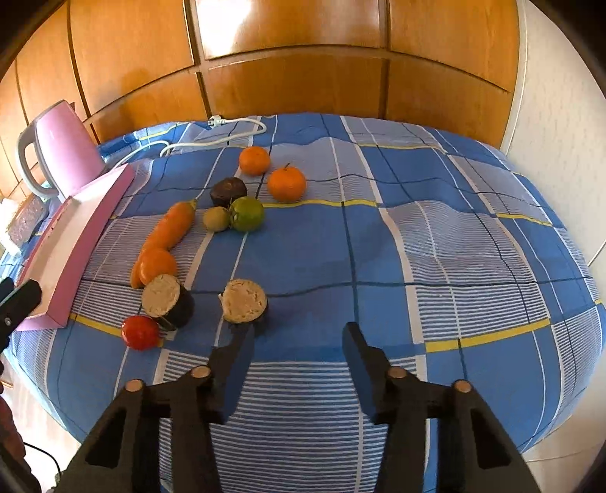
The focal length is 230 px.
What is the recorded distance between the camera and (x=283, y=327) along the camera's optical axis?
0.14 meters

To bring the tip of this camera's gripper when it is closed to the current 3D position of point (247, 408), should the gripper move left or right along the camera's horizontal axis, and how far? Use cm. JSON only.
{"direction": "left", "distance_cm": 3.0}

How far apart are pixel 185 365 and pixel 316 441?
9.4cm

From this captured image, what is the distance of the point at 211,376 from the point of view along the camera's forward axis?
0.226ft

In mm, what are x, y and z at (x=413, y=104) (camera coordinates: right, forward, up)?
(253, 376, 350)

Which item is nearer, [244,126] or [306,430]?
[306,430]

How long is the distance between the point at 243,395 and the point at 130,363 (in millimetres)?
92

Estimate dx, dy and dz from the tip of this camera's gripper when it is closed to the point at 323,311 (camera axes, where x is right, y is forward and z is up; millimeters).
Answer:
(15, 18, 6)

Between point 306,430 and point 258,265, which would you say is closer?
point 306,430

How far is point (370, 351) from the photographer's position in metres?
0.09

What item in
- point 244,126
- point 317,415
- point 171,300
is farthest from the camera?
point 244,126

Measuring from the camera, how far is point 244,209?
18.9 cm

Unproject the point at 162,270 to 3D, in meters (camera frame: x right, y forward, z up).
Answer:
(-0.103, 0.155, -0.004)

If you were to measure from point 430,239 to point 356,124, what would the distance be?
30.3 centimetres

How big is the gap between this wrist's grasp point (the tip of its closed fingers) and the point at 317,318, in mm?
19

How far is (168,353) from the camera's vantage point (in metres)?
0.13

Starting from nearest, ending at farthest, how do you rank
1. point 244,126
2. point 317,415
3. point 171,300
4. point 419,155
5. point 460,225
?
point 317,415 → point 171,300 → point 460,225 → point 419,155 → point 244,126

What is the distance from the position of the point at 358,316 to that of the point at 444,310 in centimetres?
6.5

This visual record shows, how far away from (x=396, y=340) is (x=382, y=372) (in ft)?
0.21

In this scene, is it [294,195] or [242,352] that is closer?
[242,352]

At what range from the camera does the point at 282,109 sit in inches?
16.34

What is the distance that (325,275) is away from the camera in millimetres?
167

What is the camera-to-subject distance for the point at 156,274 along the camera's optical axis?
0.15 metres

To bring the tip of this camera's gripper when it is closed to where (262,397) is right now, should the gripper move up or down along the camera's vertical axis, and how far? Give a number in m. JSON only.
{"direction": "down", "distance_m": 0.039}

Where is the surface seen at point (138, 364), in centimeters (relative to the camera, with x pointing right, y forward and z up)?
(-11.4, 12.7, -7.2)

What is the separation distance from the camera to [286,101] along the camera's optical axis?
40.1cm

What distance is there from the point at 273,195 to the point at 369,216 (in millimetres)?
96
